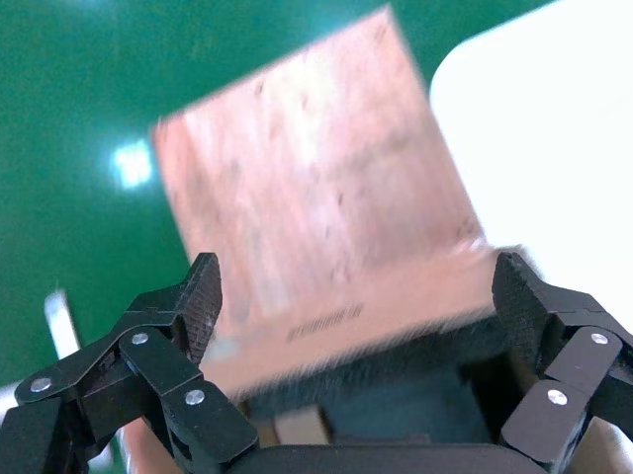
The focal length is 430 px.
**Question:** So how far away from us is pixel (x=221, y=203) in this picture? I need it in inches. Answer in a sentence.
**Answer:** In camera coordinates, pixel (x=221, y=203) has a depth of 17.6 inches.

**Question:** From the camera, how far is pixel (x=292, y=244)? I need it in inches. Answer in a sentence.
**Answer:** Pixel (x=292, y=244) is at a depth of 16.9 inches.

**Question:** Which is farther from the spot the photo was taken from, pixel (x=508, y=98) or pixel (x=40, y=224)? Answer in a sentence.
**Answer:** Comparing pixel (x=40, y=224) and pixel (x=508, y=98), the more distant object is pixel (x=40, y=224).

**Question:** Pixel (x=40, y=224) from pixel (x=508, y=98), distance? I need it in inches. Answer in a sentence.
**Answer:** A string stretched from pixel (x=40, y=224) to pixel (x=508, y=98) would measure 20.6 inches.

